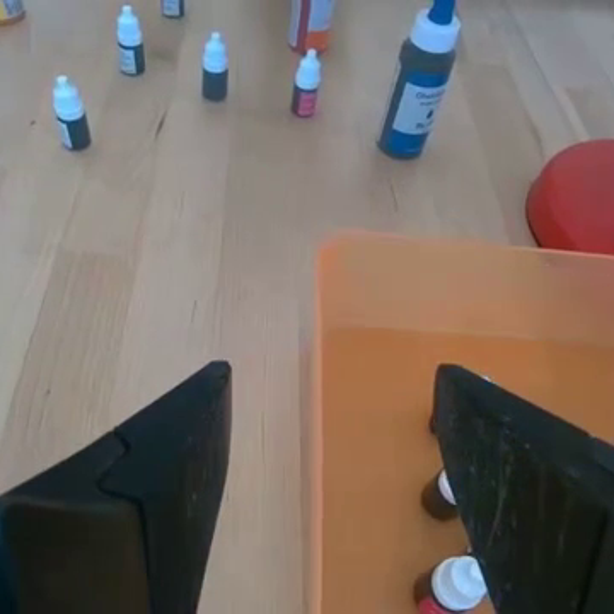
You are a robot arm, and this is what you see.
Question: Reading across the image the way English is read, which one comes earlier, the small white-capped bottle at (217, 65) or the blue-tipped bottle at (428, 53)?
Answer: the small white-capped bottle

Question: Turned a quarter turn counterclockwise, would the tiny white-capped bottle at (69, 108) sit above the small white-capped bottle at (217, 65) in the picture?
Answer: no

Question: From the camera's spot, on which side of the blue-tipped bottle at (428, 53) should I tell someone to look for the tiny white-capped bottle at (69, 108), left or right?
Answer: left

